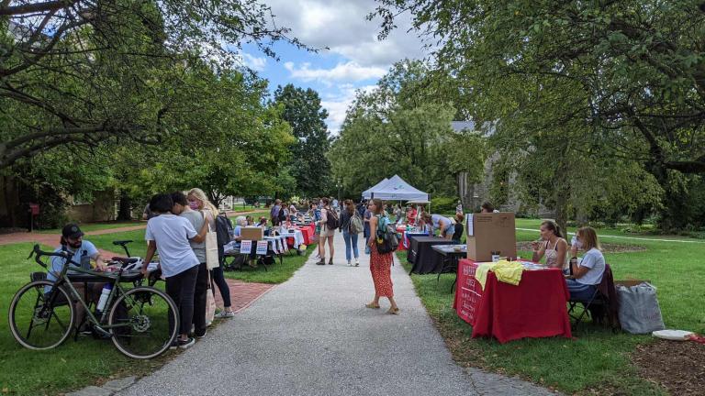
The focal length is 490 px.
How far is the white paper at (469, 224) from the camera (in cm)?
764.8
